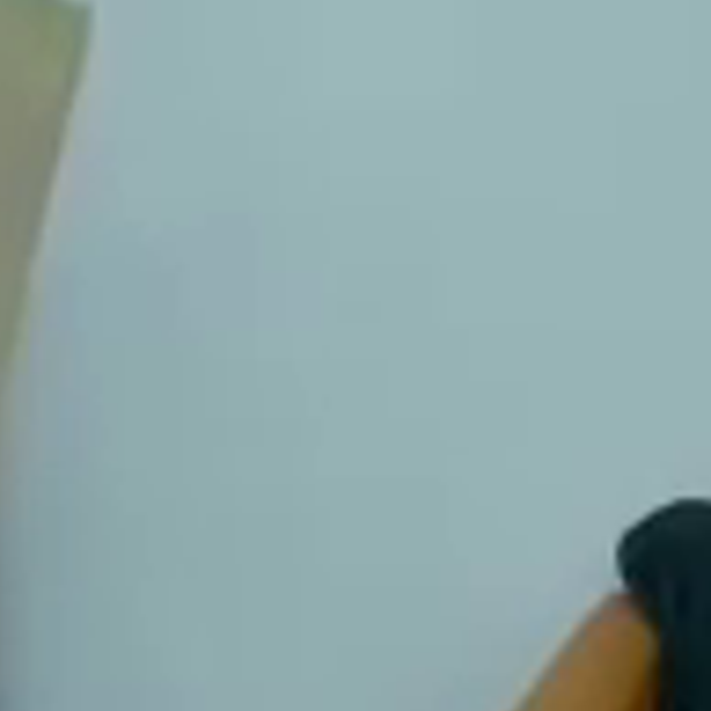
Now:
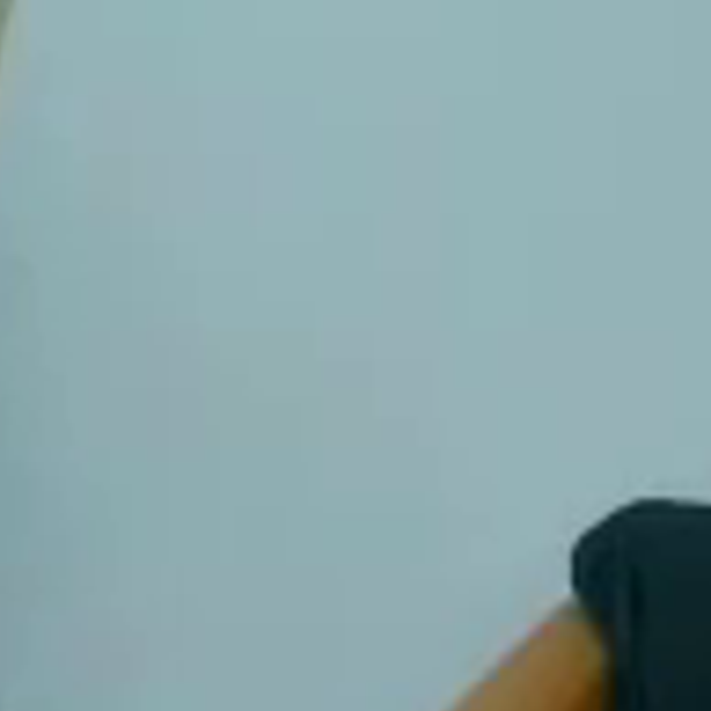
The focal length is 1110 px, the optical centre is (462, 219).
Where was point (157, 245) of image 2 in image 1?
[214, 266]
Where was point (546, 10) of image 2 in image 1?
[594, 59]
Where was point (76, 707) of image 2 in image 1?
[111, 707]
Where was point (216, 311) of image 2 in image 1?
[272, 329]
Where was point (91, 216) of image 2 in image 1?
[147, 238]
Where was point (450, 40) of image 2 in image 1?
[505, 82]
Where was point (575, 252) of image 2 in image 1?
[619, 277]
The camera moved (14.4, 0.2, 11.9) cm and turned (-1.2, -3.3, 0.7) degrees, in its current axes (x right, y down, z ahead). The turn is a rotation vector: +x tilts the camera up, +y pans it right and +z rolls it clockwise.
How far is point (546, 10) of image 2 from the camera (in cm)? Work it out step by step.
Match in image 1: (594, 59)
Lens distortion: small
With the camera's turn undone = (594, 59) rotated by (1.2, 3.3, -0.7) degrees = (658, 32)
Disparity in x = 658 − 546 = 112 px
Pixels from centre = 658 − 462 = 196 px
Depth = (focal length × move right − pixels from centre × move ahead) ÷ disparity = (1110 × 14.4 − 196 × 11.9) ÷ 112 = (15984 − 2332.4) ÷ 112 = 13651.6 ÷ 112 = 121.9 cm
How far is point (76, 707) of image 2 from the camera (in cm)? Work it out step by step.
Match in image 1: (111, 707)
Lens distortion: too large to triangulate
Estimated depth ≈ 154.5 cm
